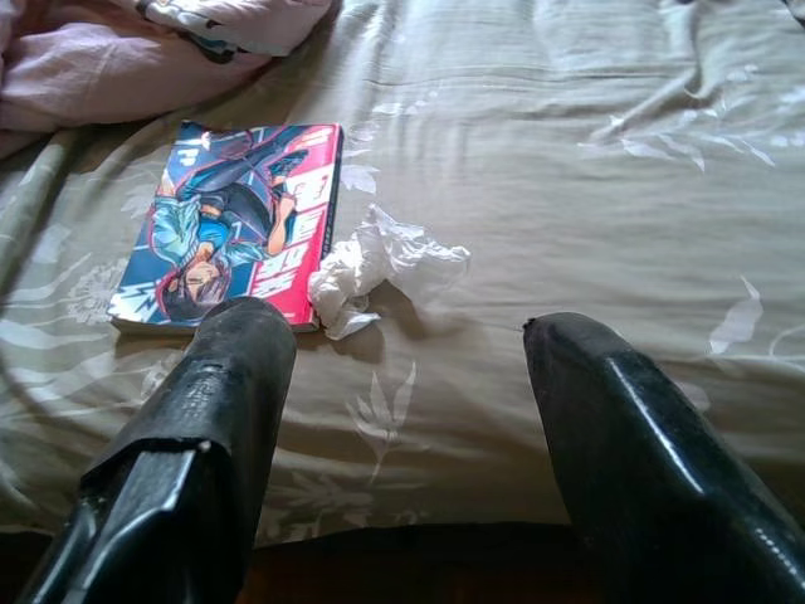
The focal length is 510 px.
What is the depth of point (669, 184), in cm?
41.8
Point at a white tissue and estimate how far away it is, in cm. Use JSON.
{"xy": [393, 251], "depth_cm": 34.6}
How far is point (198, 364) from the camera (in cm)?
6.8
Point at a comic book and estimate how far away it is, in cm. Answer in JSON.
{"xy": [239, 223], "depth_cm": 40.4}
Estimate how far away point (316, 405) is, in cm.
34.3
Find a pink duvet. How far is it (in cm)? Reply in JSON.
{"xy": [82, 62], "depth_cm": 44.1}
